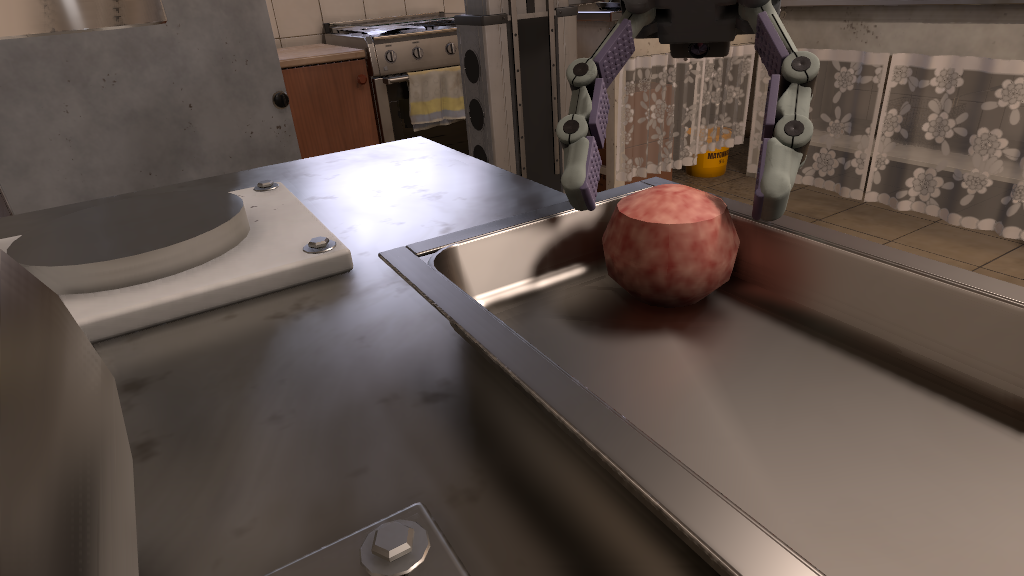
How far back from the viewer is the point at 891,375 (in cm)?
22.5

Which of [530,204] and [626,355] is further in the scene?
[530,204]

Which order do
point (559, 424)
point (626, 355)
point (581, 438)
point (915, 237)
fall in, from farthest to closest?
1. point (915, 237)
2. point (626, 355)
3. point (559, 424)
4. point (581, 438)

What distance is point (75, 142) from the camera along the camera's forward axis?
5.328ft

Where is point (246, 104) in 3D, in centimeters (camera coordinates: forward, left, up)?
(191.2, 82.8, 57.2)

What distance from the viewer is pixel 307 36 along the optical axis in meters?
2.727

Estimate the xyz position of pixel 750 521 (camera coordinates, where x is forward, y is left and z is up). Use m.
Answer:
(0.131, -0.051, -0.050)

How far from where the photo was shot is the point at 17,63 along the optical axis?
1.498 m

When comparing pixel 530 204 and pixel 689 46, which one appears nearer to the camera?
pixel 689 46

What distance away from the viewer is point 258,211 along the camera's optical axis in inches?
16.48

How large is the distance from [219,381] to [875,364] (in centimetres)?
26.3

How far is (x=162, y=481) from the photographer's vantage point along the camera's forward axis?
0.207 m

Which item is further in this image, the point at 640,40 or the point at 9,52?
the point at 640,40

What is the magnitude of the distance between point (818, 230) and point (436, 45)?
239.8 centimetres

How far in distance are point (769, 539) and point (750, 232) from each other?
0.617 ft

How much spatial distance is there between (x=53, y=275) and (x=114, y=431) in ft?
1.043

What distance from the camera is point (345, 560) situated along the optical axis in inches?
6.42

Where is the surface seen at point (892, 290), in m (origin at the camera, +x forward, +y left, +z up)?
(0.236, -0.146, -0.001)

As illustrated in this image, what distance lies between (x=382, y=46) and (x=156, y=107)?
88.3cm

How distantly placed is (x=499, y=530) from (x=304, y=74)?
2.352m

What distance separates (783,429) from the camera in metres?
0.204

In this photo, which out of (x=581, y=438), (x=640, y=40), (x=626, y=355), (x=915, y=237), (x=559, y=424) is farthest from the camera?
(x=640, y=40)

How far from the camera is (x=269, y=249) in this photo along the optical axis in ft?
1.160
